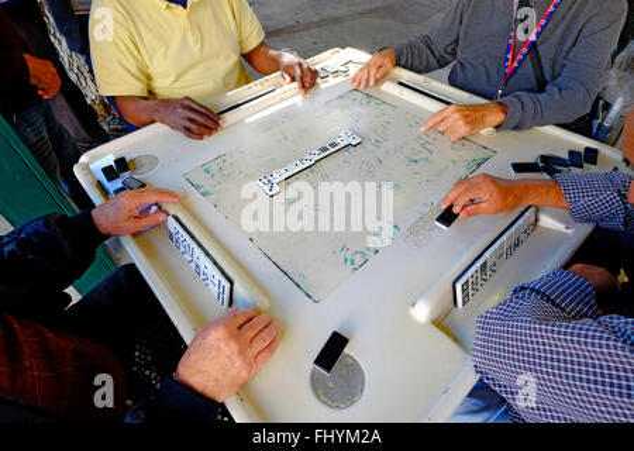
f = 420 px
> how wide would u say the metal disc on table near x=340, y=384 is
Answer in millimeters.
Around 80 millimeters
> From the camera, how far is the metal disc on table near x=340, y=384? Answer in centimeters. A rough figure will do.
Around 63 centimeters
